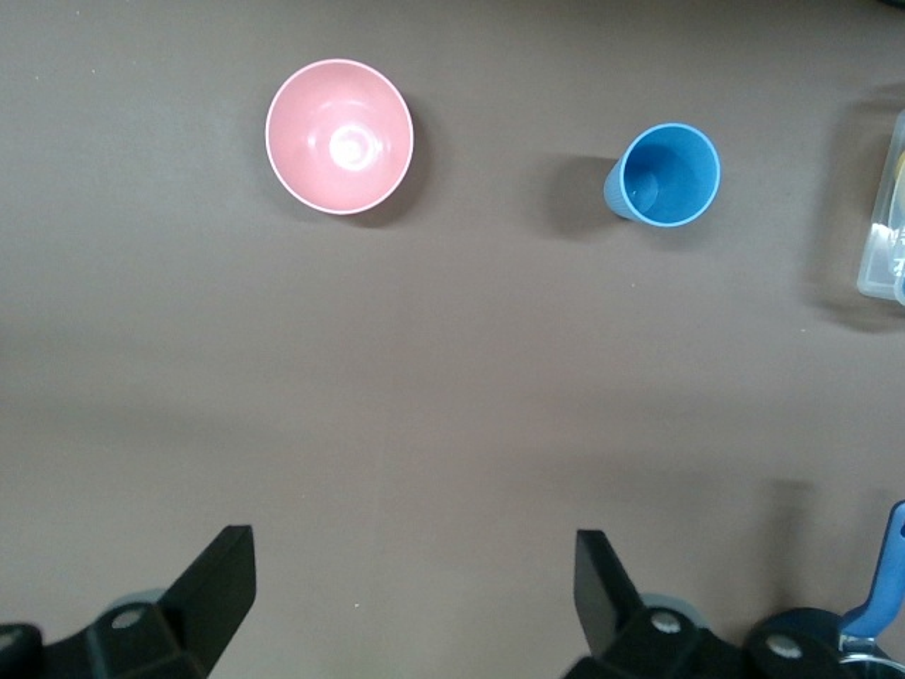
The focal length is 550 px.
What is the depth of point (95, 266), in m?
0.571
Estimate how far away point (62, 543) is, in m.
0.621
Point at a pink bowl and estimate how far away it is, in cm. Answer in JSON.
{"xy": [341, 135], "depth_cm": 53.6}
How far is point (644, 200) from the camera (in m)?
0.555
